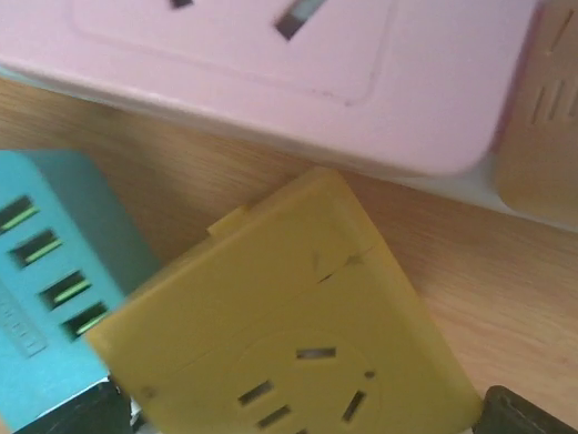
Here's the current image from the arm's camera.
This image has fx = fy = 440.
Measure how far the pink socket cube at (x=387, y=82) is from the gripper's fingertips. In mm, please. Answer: 72 millimetres
